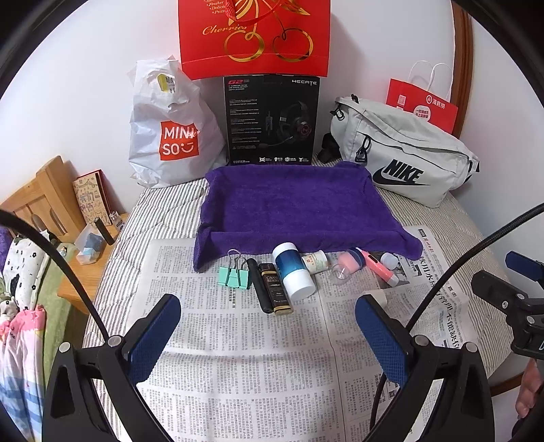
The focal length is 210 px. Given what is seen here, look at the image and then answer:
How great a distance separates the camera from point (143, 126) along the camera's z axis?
1.130ft

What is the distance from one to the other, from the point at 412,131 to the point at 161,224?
2.006 ft

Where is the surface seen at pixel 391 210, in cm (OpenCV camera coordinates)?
(27.1, -5.6, 40.0)

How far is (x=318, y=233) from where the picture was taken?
0.299 meters

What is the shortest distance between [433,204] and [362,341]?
41.3cm

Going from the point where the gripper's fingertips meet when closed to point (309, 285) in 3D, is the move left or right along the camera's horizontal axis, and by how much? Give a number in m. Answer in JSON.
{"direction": "right", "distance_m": 0.051}

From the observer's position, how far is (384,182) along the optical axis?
0.429 m

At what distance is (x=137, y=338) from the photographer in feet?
0.210

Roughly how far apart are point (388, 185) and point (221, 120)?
17.11 inches

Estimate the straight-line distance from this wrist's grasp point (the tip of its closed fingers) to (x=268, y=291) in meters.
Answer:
0.140

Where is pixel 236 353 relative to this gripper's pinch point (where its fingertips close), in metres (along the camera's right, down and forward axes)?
(-0.038, 0.103, 0.085)

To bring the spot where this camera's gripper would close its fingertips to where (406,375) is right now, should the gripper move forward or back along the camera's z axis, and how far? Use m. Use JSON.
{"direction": "back", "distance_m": 0.080}

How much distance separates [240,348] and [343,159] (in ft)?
1.632

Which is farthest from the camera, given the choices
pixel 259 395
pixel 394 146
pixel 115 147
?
pixel 115 147

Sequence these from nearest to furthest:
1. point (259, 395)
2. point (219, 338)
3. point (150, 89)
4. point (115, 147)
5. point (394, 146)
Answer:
point (259, 395)
point (219, 338)
point (150, 89)
point (394, 146)
point (115, 147)

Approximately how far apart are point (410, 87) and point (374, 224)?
41.4 cm

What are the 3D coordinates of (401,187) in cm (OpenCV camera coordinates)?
(31.7, -11.6, 41.5)

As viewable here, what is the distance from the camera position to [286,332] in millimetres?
235

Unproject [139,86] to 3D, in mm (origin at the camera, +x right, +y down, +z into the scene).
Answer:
(-244, -283, 259)

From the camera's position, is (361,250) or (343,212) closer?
(361,250)

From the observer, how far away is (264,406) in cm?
16.9

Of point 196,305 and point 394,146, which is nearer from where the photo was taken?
point 196,305

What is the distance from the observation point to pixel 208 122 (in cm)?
37.3

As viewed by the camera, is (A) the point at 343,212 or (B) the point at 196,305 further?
(A) the point at 343,212

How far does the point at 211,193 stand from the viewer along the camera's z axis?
0.376 m

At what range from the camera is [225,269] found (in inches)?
11.01

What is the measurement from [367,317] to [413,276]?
0.271m
